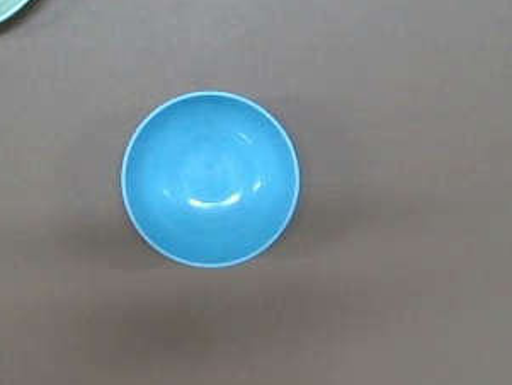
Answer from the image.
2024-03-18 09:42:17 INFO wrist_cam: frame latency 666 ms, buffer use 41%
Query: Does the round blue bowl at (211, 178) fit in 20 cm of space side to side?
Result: yep
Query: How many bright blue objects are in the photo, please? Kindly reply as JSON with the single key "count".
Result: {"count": 1}
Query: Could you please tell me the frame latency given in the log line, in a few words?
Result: It was 666 ms.
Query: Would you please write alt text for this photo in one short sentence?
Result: A shiny blue bowl seen from above on a plain grey-brown surface.
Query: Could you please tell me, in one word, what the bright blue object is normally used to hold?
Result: Food
